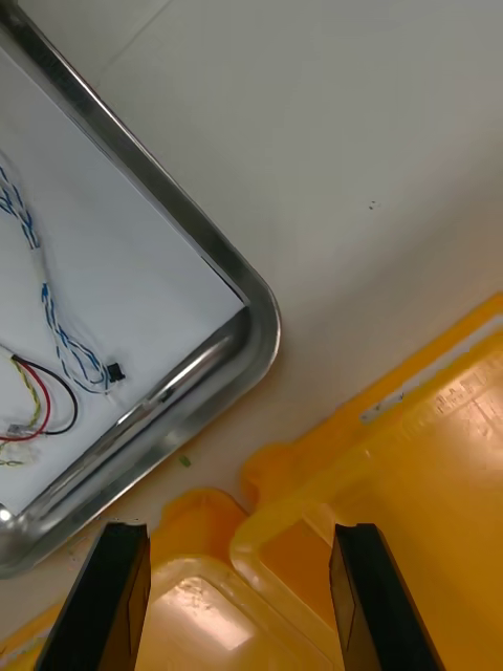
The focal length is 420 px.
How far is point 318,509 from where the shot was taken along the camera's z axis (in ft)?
0.712

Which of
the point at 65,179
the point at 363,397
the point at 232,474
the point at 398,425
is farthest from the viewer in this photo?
the point at 232,474

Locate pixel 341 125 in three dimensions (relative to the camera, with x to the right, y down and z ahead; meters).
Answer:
(0.051, -0.108, 0.212)

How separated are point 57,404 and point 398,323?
0.692ft

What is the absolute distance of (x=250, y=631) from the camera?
254mm

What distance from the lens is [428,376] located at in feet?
0.633

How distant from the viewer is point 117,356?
0.245 m

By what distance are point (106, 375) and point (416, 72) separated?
0.234 metres

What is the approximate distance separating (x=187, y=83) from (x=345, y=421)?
19.6cm

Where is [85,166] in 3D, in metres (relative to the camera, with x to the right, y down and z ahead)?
(-0.082, -0.089, 0.215)

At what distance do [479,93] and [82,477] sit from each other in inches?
12.39

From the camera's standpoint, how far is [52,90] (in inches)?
8.02

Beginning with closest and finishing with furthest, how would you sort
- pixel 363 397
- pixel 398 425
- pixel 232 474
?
pixel 398 425
pixel 363 397
pixel 232 474

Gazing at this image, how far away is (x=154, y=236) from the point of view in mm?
225

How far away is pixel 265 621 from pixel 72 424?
157mm

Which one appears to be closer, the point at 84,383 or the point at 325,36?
the point at 325,36

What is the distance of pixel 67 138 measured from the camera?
21.2 centimetres

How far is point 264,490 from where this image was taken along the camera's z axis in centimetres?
22.7

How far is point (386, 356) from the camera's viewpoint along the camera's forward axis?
0.246 metres

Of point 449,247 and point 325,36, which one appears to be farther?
point 449,247

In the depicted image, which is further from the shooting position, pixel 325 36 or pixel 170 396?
pixel 170 396

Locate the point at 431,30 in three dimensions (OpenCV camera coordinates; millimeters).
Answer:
(92, -149, 200)

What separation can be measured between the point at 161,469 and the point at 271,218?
0.170m
